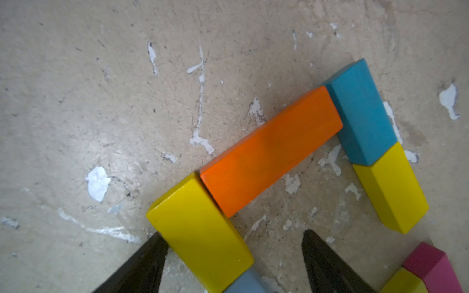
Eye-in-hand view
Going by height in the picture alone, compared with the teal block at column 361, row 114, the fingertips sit lower.
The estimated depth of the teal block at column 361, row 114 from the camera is 11cm.
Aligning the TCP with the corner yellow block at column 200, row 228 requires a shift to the left.
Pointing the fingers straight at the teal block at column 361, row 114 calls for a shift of 8cm right and 6cm up.
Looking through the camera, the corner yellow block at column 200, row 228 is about 9cm away.
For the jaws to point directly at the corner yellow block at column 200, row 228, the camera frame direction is up.
